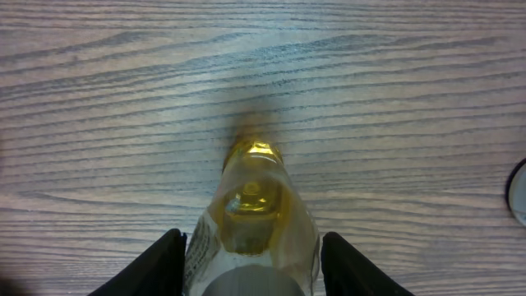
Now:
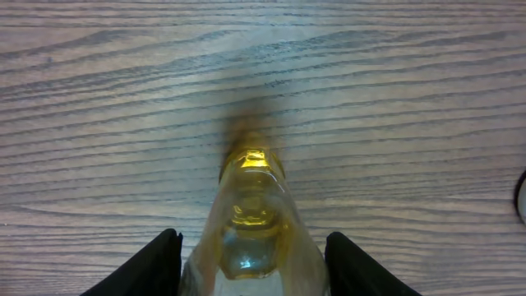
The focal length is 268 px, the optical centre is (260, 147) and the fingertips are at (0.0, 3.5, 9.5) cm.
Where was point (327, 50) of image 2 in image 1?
[330, 52]
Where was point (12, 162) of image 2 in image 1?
[38, 152]
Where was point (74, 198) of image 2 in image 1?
[93, 187]
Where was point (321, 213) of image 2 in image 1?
[323, 204]
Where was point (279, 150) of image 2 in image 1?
[285, 144]
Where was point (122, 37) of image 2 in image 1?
[142, 38]
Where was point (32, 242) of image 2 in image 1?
[52, 228]
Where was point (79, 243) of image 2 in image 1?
[96, 229]
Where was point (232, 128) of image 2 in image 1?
[240, 123]
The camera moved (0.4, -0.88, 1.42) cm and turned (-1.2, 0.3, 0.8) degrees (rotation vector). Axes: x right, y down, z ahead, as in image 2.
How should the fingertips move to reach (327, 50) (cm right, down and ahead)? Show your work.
Same point in image 1: (330, 52)
Lens distortion: small
With the camera's turn undone = (330, 52) rotated by (1.2, -0.3, -0.8) degrees = (328, 45)
Shift in y = 45 - 50 = -5 px, too small to triangulate
Depth by eye ≈ 18.0 cm
Right of the camera = (x - centre x) · depth / focal length = (327 - 260) · 18.0 / 268 = 4.5 cm
Down from the camera = (y - centre y) · depth / focal length = (50 - 147) · 18.0 / 268 = -6.5 cm
Offset = (right, down, depth) - fingertips = (4.5, -6.5, 18.0) - (0.0, 3.5, 9.5) = (4.5, -10.0, 8.5) cm
Would closing now pinch that exact spot? no
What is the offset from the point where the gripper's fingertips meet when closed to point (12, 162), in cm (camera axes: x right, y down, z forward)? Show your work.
Same point in image 1: (38, 152)
Lens distortion: small
With the camera's turn undone = (38, 152) rotated by (1.2, -0.3, -0.8) degrees = (36, 150)
Shift in x = 36 - 12 = 24 px
Pixels from centre = 36 - 260 = -224 px
Depth = (focal length · move right - pixels from centre · move ahead) / shift = (268 · 0.4 - (-224) · 1.42) / 24 = (107.2 - (-318.08)) / 24 = 425.28 / 24 = 17.7 cm
Right of the camera ≈ -16.6 cm
Down from the camera ≈ 1.0 cm
Offset = (right, down, depth) - fingertips = (-16.6, 1.0, 17.7) - (0.0, 3.5, 9.5) = (-16.6, -2.5, 8.2) cm
Would closing now pinch that exact spot? no
